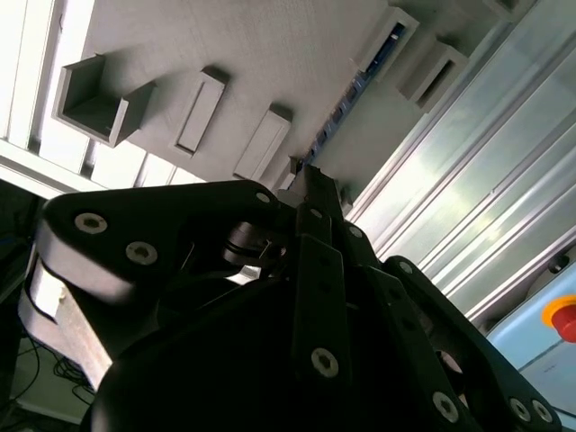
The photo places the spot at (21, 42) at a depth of 0.226 m.
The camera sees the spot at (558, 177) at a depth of 0.258 m.
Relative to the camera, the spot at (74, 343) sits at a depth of 0.074 m.
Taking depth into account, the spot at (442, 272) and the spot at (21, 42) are 0.355 m apart.
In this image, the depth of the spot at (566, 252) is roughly 0.286 m.
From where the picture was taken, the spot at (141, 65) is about 0.224 m away.
